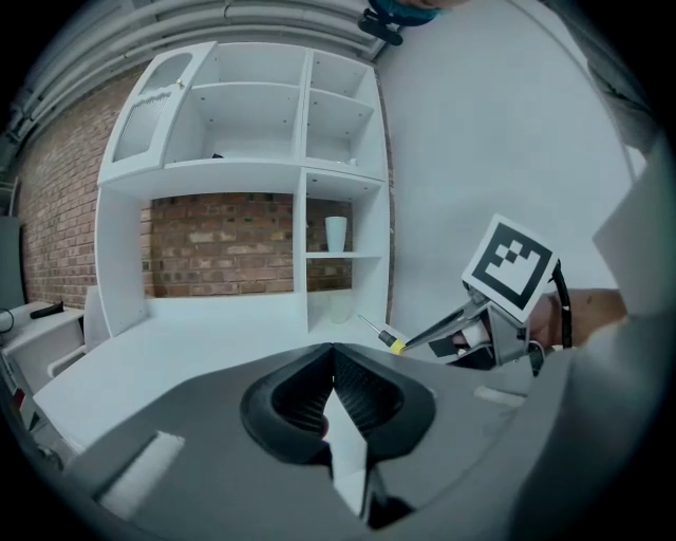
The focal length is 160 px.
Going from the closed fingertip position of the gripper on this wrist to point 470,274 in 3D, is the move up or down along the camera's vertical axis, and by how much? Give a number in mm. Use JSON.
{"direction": "up", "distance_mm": 49}

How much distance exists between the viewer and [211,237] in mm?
591

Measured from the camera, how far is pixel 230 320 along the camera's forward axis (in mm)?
538

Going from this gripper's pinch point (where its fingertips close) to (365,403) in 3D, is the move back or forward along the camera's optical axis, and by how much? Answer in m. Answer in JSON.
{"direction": "back", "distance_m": 0.037}

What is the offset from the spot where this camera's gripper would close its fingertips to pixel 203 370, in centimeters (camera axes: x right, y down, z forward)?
(-31.7, 18.4, 15.7)

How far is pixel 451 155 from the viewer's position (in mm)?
523

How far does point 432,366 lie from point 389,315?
1.020 metres

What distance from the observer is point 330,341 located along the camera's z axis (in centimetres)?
44.1

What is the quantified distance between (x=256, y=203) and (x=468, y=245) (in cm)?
91.9

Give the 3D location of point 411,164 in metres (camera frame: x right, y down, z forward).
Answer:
(0.413, -0.576, 0.743)

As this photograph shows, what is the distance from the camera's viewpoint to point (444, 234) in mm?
630

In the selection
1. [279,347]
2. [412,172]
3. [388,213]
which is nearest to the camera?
[279,347]

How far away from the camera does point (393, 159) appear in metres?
0.863

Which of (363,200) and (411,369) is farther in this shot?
(363,200)

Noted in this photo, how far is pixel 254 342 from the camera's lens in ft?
1.364

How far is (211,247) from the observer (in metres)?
0.596

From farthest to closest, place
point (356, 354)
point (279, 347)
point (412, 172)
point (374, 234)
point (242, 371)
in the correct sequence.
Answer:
point (412, 172)
point (374, 234)
point (279, 347)
point (356, 354)
point (242, 371)

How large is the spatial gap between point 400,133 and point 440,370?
116.7 centimetres

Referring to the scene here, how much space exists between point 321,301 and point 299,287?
24.9cm

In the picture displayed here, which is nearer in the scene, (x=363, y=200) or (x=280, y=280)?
(x=363, y=200)

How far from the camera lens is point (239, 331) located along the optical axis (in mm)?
471

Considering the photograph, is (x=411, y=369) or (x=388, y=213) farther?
(x=388, y=213)

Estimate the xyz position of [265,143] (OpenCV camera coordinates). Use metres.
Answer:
(-0.309, -0.547, 0.557)

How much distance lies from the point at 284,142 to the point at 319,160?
34.8 centimetres

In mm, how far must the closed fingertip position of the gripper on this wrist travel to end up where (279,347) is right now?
378

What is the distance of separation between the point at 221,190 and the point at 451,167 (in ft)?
3.159

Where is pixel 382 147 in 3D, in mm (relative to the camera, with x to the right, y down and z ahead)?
(168, -440, 486)
